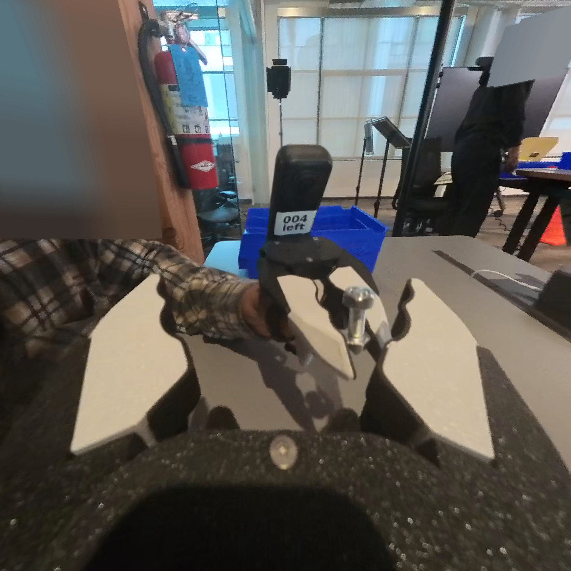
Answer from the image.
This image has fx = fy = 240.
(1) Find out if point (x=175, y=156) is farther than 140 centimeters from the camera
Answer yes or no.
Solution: No.
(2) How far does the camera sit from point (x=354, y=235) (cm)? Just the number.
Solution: 46.1
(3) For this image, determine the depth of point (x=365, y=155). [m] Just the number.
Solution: 4.784
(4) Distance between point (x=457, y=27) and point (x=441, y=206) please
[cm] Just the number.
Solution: 431.1
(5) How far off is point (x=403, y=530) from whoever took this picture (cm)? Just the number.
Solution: 4.0
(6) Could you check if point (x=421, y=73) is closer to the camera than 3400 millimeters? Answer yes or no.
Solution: No.
